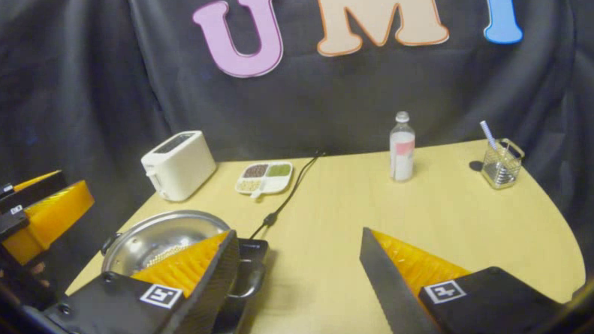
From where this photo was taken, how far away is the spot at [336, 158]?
About 73.3 centimeters

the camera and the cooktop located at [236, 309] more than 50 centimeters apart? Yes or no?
No

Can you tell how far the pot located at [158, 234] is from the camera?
About 43.1 centimeters

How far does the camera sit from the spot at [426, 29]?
About 46.6 centimeters

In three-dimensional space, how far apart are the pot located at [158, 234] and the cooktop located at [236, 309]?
About 25.2 centimeters

